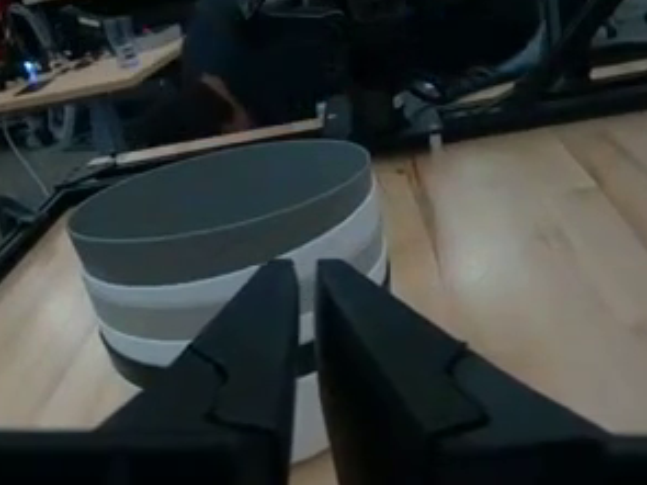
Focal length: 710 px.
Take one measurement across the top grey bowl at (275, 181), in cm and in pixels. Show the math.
Actual size ≈ 13.8 cm
Edge pixels: (78, 250), (371, 173)
Size in the image = sqrt((371 - 78)^2 + (250 - 173)^2) = 303 px
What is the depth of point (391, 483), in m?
0.07
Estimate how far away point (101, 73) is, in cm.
225.6
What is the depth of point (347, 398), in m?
0.09
